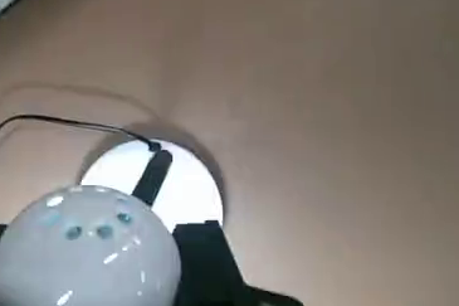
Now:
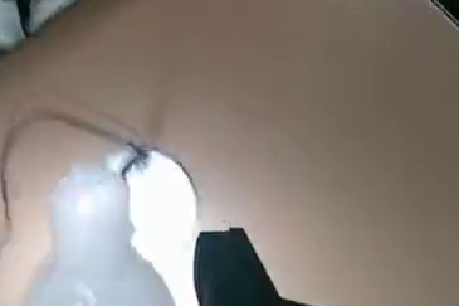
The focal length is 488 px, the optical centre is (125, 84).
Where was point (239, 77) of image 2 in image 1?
[250, 71]
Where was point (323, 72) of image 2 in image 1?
[356, 58]
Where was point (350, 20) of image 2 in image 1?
out of view
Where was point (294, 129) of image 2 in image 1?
[325, 133]
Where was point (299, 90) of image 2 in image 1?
[328, 82]
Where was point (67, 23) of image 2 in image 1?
[25, 15]
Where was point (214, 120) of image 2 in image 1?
[222, 129]
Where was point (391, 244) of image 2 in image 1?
out of view
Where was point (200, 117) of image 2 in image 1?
[204, 126]
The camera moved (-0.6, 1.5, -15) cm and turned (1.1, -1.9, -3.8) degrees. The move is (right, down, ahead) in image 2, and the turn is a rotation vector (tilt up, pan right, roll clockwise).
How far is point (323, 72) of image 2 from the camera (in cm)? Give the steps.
Match in image 1: (356, 58)
Lens distortion: small
Without the rotation = (356, 58) rotated by (-1.1, 1.9, 3.8) degrees = (377, 83)
Disparity in x = 377 − 323 = 54 px
Pixels from centre = 377 − 125 = 252 px
Depth = (focal length × move right − pixels from centre × move ahead) ÷ disparity = (488 × (-0.6) − 252 × (-15)) ÷ 54 = (-292.8 − (-3780)) ÷ 54 = 3487.2 ÷ 54 = 64.6 cm
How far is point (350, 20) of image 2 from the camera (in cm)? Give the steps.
Match in image 1: out of view, so can't triangulate
Depth by eye ≈ 66.9 cm
